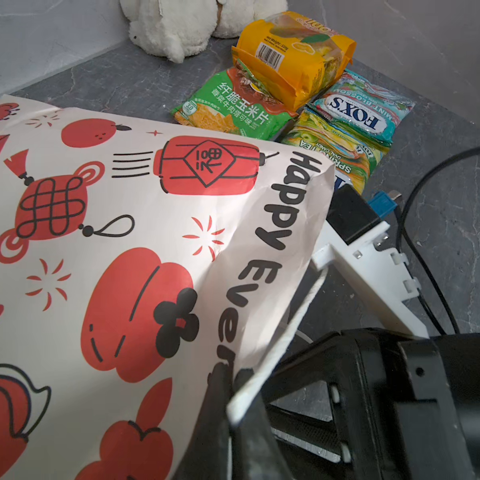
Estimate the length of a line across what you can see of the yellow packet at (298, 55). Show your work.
Real span: about 14.7 cm
Edge pixels: (259, 20), (331, 84)
Span in pixels = sqrt((331 - 259)^2 + (84 - 20)^2) = 96 px
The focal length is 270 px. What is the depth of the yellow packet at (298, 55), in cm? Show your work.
Depth = focal length * real span / span in pixels = 270 * 14.7 / 96 = 41.3 cm
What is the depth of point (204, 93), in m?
0.382
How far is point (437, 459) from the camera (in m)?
0.096
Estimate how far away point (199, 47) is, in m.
0.454
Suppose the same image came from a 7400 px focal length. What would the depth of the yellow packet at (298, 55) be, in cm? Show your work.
Depth = focal length * real span / span in pixels = 7400 * 14.7 / 96 = 1133.1 cm
